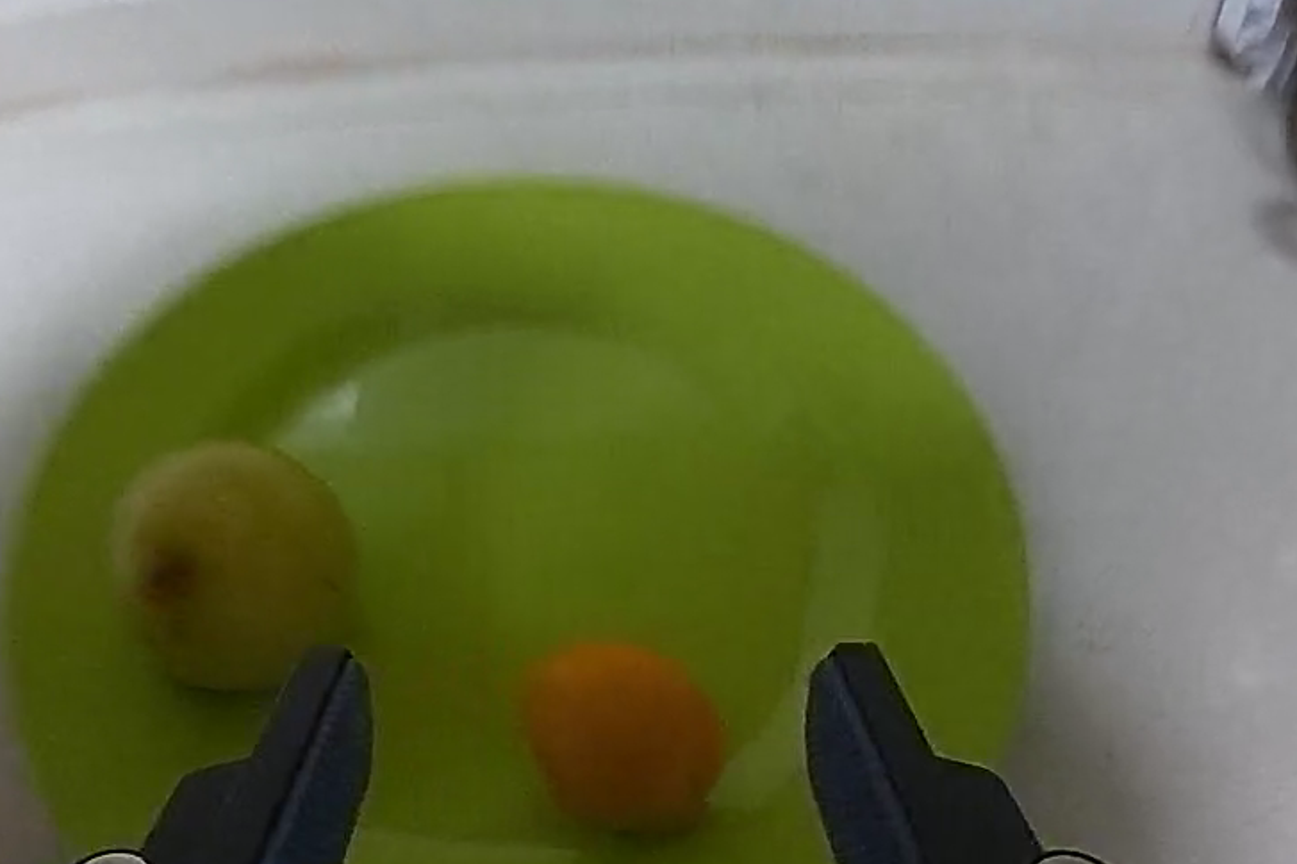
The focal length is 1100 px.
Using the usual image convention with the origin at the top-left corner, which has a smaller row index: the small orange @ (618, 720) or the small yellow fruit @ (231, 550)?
The small yellow fruit
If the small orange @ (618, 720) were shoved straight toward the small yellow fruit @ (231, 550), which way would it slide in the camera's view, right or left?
Left
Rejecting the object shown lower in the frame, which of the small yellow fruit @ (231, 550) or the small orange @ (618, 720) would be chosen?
The small yellow fruit
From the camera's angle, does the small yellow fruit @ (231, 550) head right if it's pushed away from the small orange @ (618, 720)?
No
